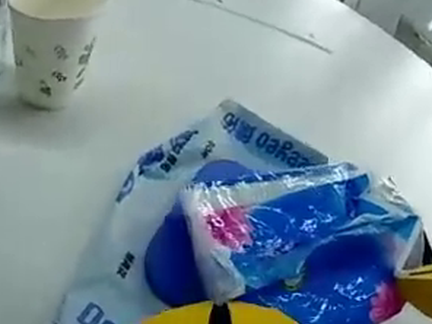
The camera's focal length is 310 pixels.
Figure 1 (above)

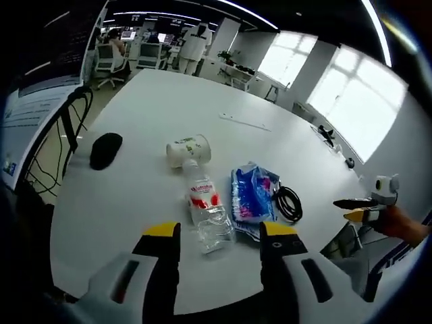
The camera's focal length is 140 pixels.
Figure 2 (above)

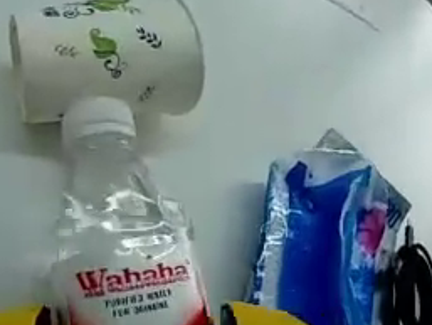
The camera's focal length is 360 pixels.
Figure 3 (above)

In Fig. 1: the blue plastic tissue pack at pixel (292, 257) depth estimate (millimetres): 142
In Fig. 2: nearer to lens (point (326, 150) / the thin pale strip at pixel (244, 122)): thin pale strip at pixel (244, 122)
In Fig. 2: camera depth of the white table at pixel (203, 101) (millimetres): 611
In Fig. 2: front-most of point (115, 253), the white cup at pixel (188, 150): point (115, 253)
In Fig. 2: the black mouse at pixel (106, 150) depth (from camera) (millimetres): 229
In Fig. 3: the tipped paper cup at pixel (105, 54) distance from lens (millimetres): 136
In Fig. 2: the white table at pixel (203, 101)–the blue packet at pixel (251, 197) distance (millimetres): 499
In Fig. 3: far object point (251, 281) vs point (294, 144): point (294, 144)
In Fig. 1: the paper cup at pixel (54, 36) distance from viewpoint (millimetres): 147
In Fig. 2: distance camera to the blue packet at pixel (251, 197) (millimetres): 288
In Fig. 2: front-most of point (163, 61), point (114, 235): point (114, 235)
